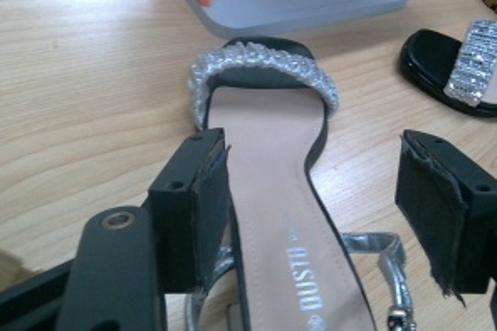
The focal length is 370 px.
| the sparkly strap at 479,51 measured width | 30 millimetres. |
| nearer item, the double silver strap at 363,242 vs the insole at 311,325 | The insole. |
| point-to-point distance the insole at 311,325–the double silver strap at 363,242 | 47 millimetres. |
